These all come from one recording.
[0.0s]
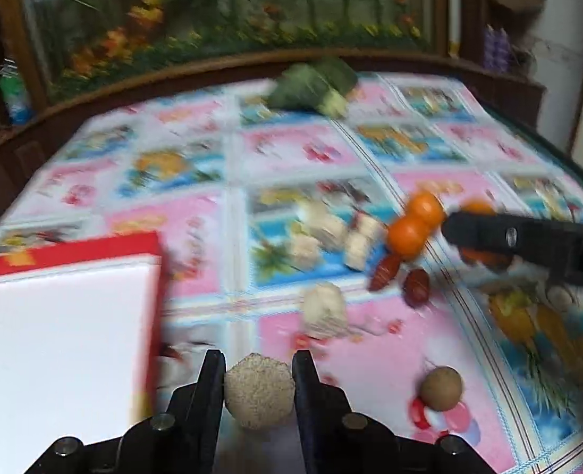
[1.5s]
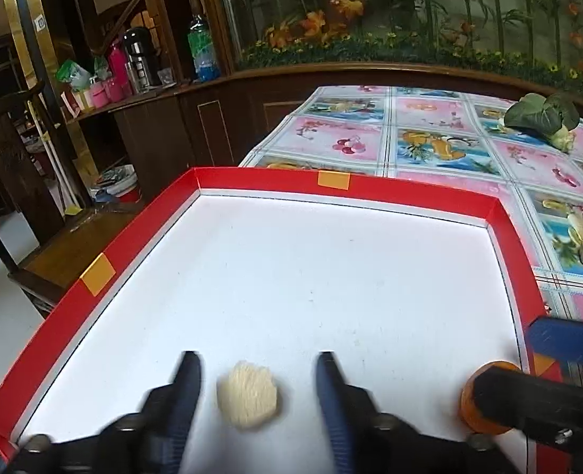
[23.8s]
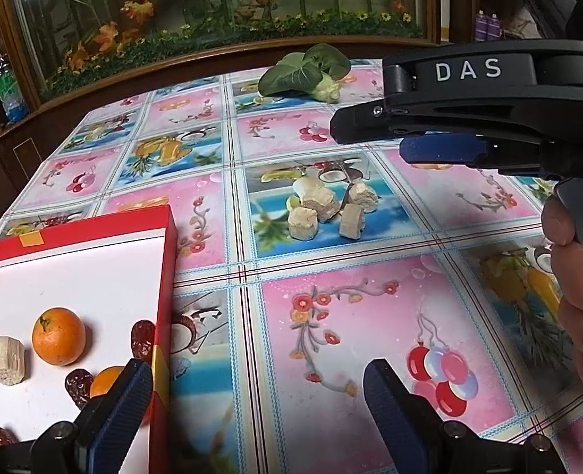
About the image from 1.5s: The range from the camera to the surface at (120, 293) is 19 centimeters.
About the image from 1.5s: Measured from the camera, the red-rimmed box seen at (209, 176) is 27 centimeters away.
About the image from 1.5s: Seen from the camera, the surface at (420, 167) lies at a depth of 32 centimeters.
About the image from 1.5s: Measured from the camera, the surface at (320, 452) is 11 centimeters away.
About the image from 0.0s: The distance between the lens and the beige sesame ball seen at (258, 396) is 10 centimeters.
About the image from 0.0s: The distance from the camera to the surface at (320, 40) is 115 centimeters.
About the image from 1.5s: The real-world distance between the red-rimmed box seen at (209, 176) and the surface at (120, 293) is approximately 13 centimeters.
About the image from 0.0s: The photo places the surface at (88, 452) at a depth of 6 centimeters.
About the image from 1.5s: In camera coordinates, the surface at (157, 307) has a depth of 18 centimeters.
